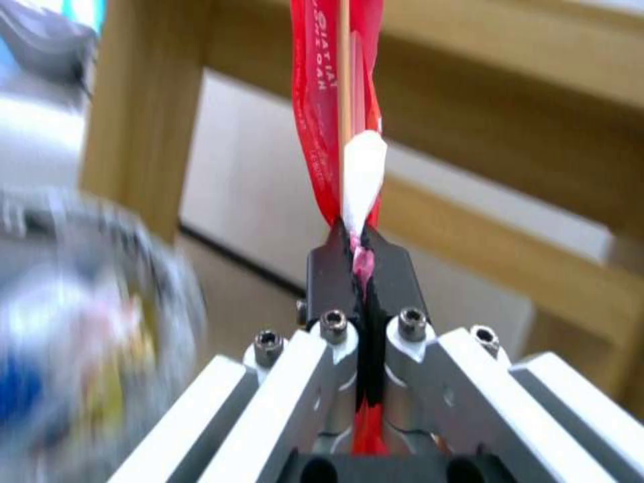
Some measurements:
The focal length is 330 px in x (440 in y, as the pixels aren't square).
How far back from the lens is pixel column 610, row 49?
Answer: 51.0 cm.
Tell me how far it is between pixel column 441, row 83 and pixel column 243, row 203.
Answer: 91.7 cm.
Is it the case that pixel column 451, row 311 is closer to the camera than pixel column 243, row 203?
Answer: Yes.
Not the pixel distance, the real one: how far is pixel column 618, row 167 from pixel column 462, row 156?
Answer: 36.4 cm.
How far is pixel column 441, row 83 from where the picture was taken?
Answer: 88.9 cm.
Need depth of pixel column 273, row 67 from the camera.
Answer: 109.0 cm.
